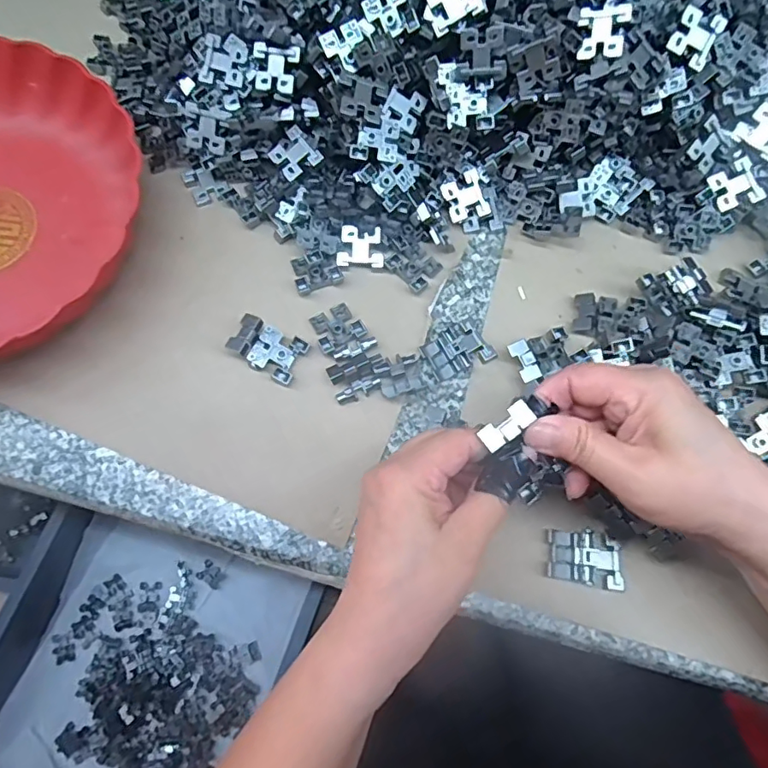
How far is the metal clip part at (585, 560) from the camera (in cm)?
31.5
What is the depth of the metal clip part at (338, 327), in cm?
36.2
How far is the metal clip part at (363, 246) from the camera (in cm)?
37.7
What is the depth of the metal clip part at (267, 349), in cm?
35.1
